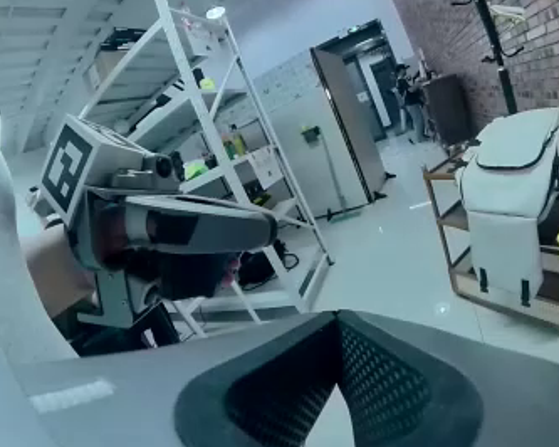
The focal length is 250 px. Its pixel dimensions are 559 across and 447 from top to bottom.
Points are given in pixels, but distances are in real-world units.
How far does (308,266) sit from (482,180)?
4.280 feet

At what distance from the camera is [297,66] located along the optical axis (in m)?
2.325

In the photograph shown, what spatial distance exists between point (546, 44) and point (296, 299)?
2010mm

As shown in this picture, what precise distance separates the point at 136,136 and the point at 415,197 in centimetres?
239.2

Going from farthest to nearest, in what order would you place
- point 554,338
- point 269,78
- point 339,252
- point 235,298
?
point 269,78
point 339,252
point 235,298
point 554,338

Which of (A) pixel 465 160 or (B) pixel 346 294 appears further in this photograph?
(B) pixel 346 294

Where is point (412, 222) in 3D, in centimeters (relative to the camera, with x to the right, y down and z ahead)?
(108.3, 1.4, 189.9)

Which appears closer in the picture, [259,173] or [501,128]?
[501,128]

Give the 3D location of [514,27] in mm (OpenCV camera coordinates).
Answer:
(1362, -1172, 819)

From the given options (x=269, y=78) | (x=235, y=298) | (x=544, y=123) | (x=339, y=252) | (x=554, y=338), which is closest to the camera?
(x=544, y=123)

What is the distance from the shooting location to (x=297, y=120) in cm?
259.8

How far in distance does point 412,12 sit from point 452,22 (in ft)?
7.396

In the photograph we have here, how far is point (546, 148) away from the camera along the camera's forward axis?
415 mm

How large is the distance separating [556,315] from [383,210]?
189.5cm

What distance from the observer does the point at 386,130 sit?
17.319ft

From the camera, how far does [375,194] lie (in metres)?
2.731

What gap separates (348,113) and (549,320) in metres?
2.591

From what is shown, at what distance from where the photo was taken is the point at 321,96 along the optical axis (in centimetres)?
235.8

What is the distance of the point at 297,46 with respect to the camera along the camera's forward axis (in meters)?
5.308

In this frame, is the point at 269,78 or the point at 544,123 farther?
the point at 269,78

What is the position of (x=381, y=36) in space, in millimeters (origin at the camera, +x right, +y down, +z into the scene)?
(2178, -4301, 4512)

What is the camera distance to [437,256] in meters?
1.388

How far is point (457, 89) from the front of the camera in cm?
231.6
